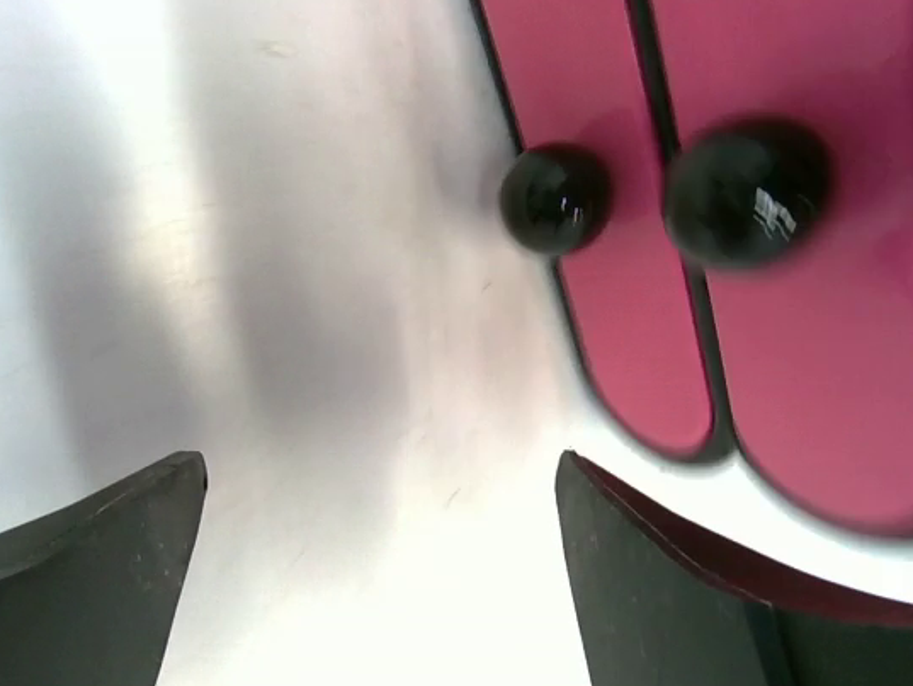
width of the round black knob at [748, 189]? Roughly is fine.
Approximately 1in.
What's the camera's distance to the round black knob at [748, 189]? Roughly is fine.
I'd say 4in.
